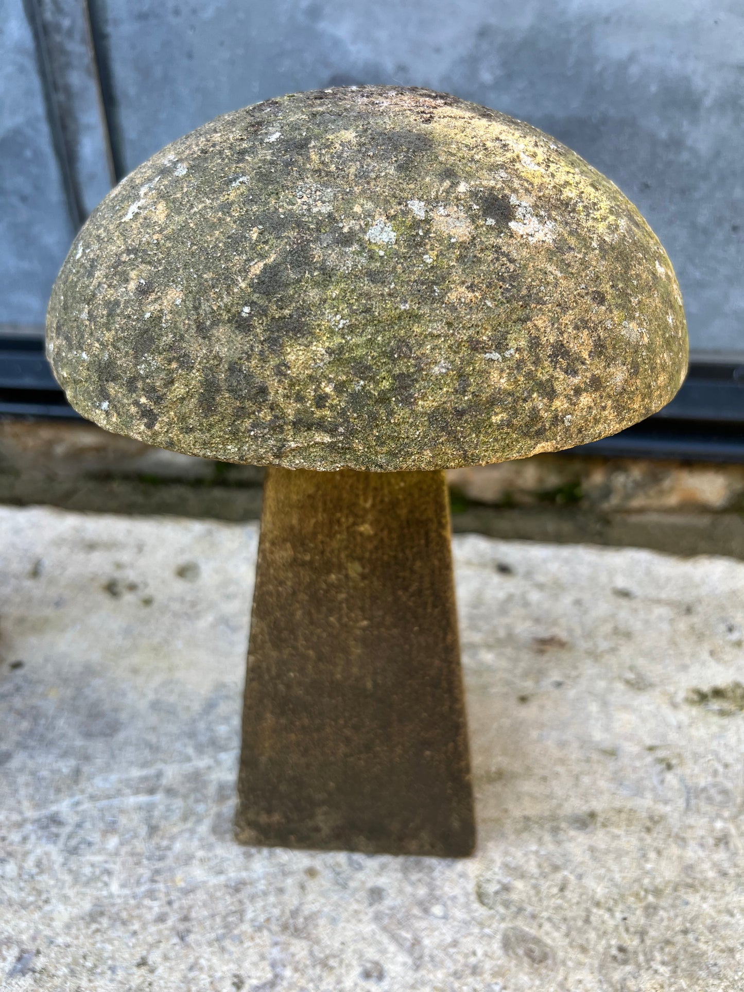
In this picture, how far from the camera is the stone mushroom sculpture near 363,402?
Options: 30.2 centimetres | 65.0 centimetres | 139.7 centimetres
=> 65.0 centimetres
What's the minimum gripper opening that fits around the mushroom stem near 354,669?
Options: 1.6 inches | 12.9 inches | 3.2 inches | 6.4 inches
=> 6.4 inches
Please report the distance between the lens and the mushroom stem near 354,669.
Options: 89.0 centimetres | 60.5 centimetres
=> 89.0 centimetres
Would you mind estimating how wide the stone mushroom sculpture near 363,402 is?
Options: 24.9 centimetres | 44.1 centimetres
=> 44.1 centimetres
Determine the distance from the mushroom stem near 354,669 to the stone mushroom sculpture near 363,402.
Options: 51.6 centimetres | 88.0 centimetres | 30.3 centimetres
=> 30.3 centimetres
